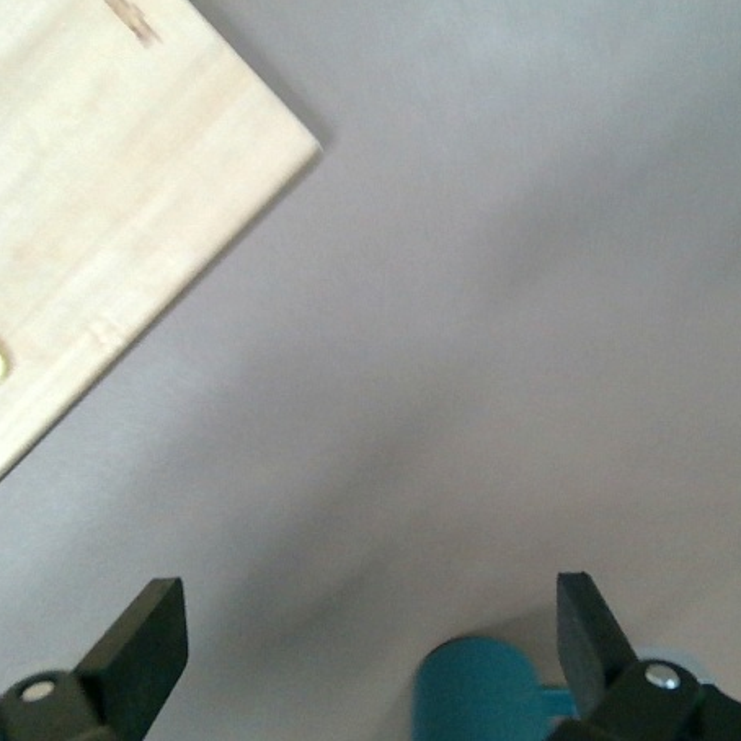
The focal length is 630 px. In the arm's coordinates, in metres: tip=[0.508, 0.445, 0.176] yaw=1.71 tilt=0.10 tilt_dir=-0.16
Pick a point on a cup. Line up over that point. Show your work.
Cup: at (483, 692)
Spot straight below the gripper: (401, 395)
Offset right in the picture ≈ 0.041 m
Offset up in the picture ≈ -0.139 m
Picture right, in the arm's axes = (cos(yaw), sin(yaw)) = (cos(1.71), sin(1.71)) = (-0.139, 0.990)
Picture up, in the arm's axes = (-sin(yaw), cos(yaw)) = (-0.990, -0.139)
Move = offset right × picture right + offset up × picture up = 0.041 × (-0.139, 0.990) + (-0.139) × (-0.990, -0.139) = (0.132, 0.060) m
New position = tip + move = (0.508, 0.445) + (0.132, 0.060) = (0.640, 0.505) m
Distance to move = √(0.132² + 0.060²) = 0.145 m
Lined up before moving (within 0.02 m)? 0.145 ≥ 0.02, so no
